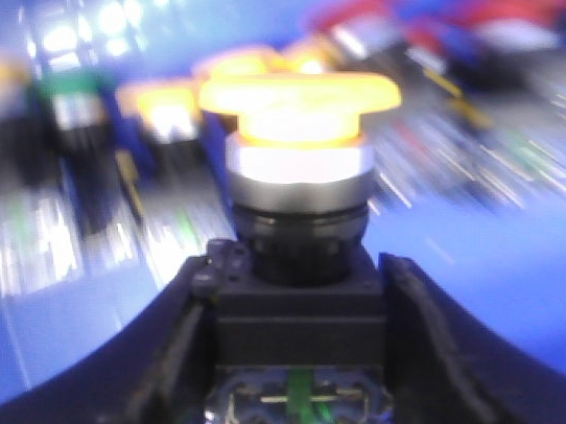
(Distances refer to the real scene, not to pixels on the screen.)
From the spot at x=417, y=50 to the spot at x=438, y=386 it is 14.3 centimeters.
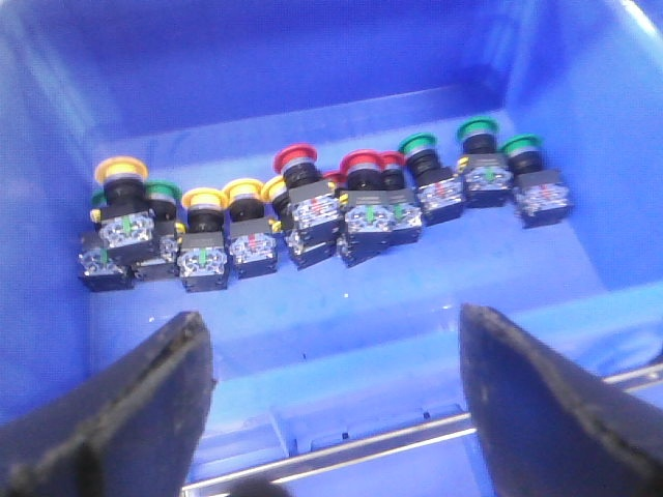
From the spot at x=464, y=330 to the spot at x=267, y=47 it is 38.1 centimeters.
